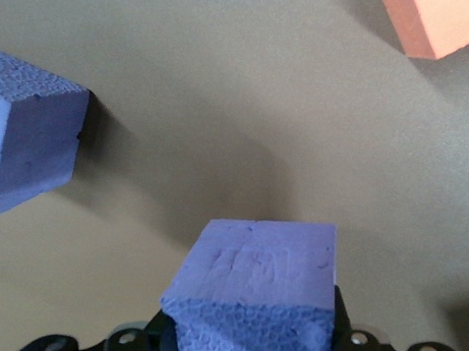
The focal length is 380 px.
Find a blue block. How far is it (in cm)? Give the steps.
Location: (250, 296)
Endpoints: (165, 312), (333, 312)
Apparent size = 333 - 165 = 168 px
Physical size ~ 5.7 cm
Distance = focal length * physical size / apparent size = 380 * 5.7 / 168 = 12.9 cm
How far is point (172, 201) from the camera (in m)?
0.228
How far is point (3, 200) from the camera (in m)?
0.180
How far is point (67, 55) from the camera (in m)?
0.209
